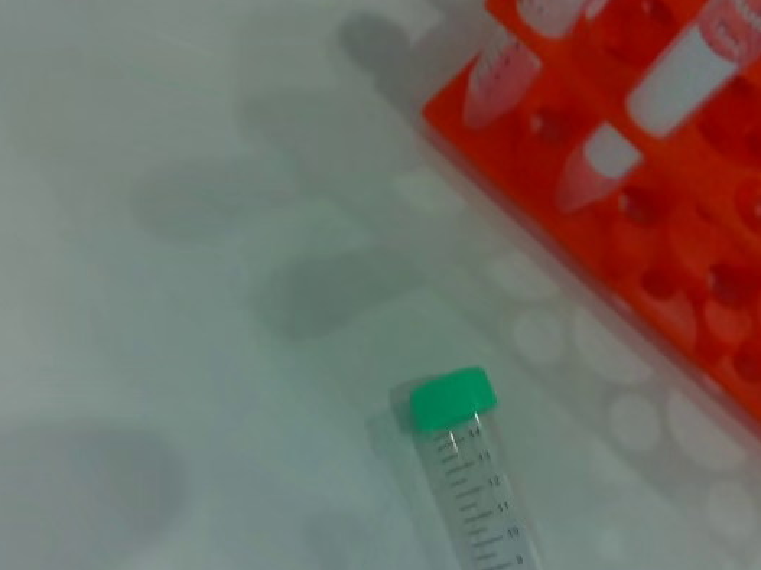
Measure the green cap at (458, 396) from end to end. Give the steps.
True size ≈ 2.0 cm
Edge pixels: (413, 415), (490, 384)
Size in the image = √((490 − 413)² + (415 − 384)²) = 83 px
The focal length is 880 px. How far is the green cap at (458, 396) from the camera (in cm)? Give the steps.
Distance = focal length × true size / size in the image = 880 × 2.0 / 83 = 21.2 cm
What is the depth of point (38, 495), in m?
0.192
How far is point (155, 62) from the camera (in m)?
0.236
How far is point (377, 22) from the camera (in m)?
0.266
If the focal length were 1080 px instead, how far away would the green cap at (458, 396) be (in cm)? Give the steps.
Distance = focal length × true size / size in the image = 1080 × 2.0 / 83 = 26.0 cm
